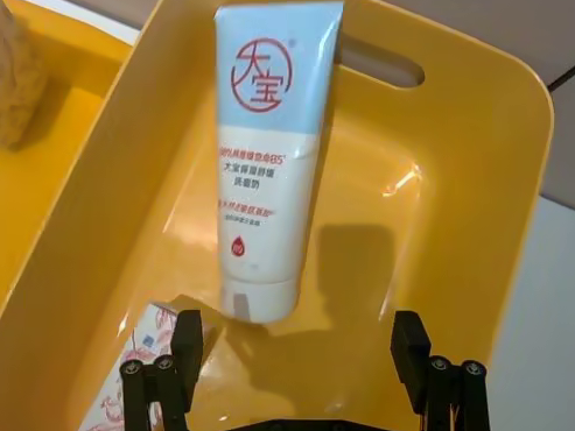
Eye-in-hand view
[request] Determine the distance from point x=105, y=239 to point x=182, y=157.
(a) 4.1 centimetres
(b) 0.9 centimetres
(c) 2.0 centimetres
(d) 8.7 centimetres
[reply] d
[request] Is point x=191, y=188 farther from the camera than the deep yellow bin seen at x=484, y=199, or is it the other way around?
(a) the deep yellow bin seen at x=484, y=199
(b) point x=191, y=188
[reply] b
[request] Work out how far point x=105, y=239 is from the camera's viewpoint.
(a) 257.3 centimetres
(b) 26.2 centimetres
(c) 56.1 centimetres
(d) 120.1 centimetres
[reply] b
